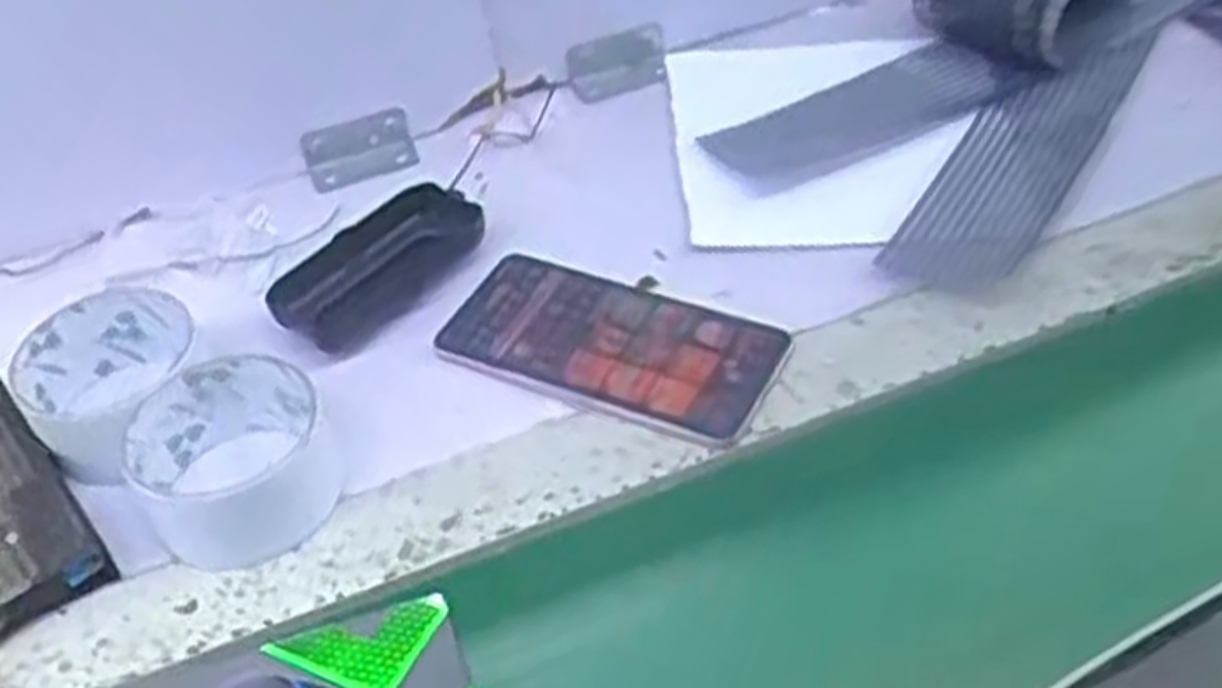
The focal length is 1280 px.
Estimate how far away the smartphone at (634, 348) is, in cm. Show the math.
Edges: (461, 305), (767, 391)
Actual size across the line of sight: about 15.0 cm
Size in the image = sqrt((767 - 461)^2 + (391 - 305)^2) = 318 px
Depth = focal length * actual size / size in the image = 1280 * 15.0 / 318 = 60.4 cm
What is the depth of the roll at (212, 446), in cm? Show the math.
Edges: (123, 461), (344, 462)
Actual size across the line of sight: about 9.5 cm
Size in the image = sqrt((344 - 123)^2 + (462 - 461)^2) = 221 px
Depth = focal length * actual size / size in the image = 1280 * 9.5 / 221 = 55.0 cm
